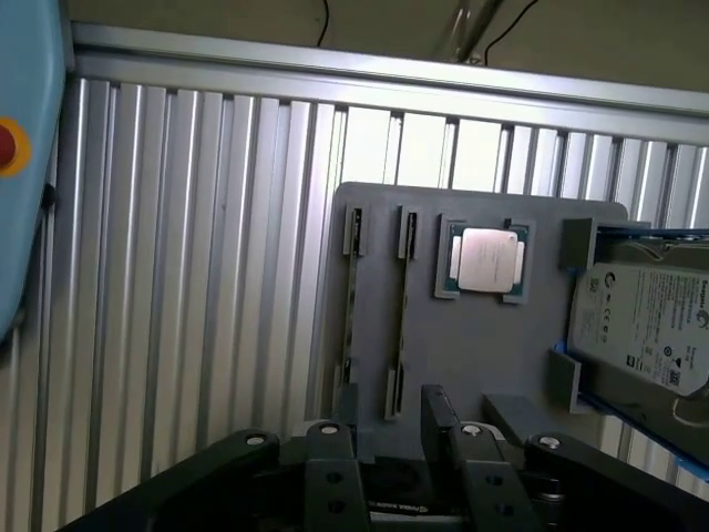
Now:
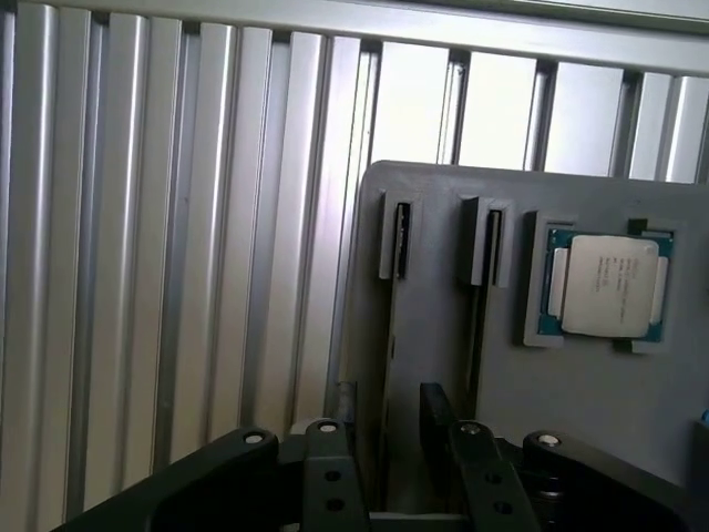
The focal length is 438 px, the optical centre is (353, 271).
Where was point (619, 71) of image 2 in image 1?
[498, 125]
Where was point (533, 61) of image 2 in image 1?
[443, 118]
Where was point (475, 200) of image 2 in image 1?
[401, 206]
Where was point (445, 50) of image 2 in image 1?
[388, 111]
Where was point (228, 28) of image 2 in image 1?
[251, 98]
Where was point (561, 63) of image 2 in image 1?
[461, 120]
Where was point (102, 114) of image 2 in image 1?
[171, 152]
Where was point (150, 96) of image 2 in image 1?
[201, 141]
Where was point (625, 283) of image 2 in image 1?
[496, 258]
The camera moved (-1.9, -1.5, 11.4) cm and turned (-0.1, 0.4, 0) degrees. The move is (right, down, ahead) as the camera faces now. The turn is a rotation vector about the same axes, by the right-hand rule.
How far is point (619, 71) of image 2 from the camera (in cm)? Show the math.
Same point in image 1: (498, 125)
Lens distortion: small
With the camera's turn undone = (498, 125) rotated by (0.1, -0.4, 0) degrees = (495, 124)
Parallax in x = 495 - 619 = -124 px
Pixels from centre = 495 - 353 = 142 px
Depth = (focal length * move right - pixels from centre * move ahead) / parallax = (438 * (-1.9) - 142 * 11.4) / (-124) = (-832.2 - 1618.8) / (-124) = -2451 / (-124) = 19.8 cm
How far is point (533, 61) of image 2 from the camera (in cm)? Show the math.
Same point in image 1: (443, 118)
Lens distortion: small
With the camera's turn undone = (443, 118) rotated by (0.1, -0.4, 0) degrees = (440, 117)
Parallax in x = 440 - 533 = -93 px
Pixels from centre = 440 - 353 = 87 px
Depth = (focal length * move right - pixels from centre * move ahead) / parallax = (438 * (-1.9) - 87 * 11.4) / (-93) = (-832.2 - 991.8) / (-93) = -1824 / (-93) = 19.6 cm
